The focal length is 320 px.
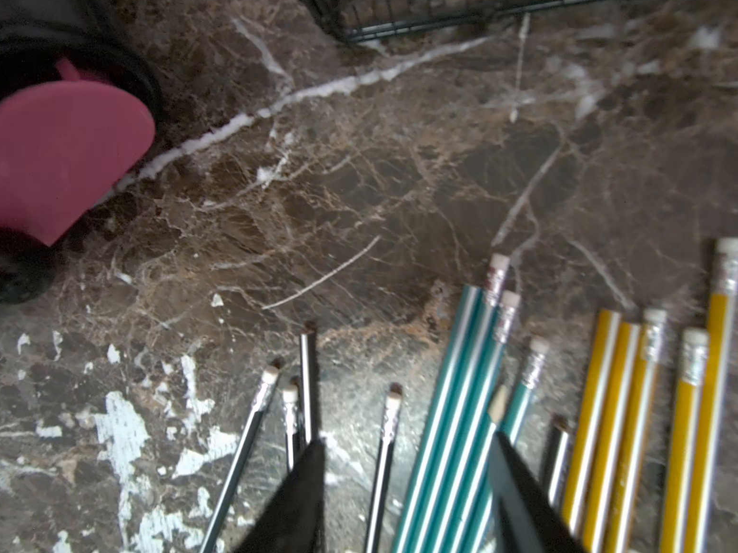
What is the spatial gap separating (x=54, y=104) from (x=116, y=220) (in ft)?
0.228

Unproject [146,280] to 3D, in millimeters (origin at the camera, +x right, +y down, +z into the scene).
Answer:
(-115, 2, 174)

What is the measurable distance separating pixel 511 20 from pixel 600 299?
0.110m

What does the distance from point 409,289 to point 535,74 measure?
0.095 meters

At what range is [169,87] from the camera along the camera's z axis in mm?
159

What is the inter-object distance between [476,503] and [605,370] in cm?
7.9

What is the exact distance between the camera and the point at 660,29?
112mm

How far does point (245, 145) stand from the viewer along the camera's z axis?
0.153 meters

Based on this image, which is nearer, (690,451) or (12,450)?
(690,451)

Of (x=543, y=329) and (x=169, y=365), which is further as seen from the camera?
(x=169, y=365)

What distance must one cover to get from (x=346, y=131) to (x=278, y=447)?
0.486 ft

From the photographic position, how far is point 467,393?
13.6 centimetres

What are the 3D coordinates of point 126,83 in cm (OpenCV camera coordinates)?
(-9.7, -7.3, 13.5)

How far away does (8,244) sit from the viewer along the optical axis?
5.64 inches

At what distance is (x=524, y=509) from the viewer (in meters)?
0.066

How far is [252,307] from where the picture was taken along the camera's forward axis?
0.530ft

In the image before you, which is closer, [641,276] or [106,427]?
[641,276]

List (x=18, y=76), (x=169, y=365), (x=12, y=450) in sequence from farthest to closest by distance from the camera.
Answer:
(x=12, y=450) > (x=169, y=365) > (x=18, y=76)

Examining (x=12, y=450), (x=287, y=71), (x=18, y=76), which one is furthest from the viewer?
(x=12, y=450)

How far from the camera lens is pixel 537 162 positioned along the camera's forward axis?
0.414 feet

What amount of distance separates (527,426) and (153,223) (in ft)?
0.663

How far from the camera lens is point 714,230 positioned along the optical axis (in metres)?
0.115

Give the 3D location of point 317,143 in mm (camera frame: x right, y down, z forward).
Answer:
(-23, -56, 146)
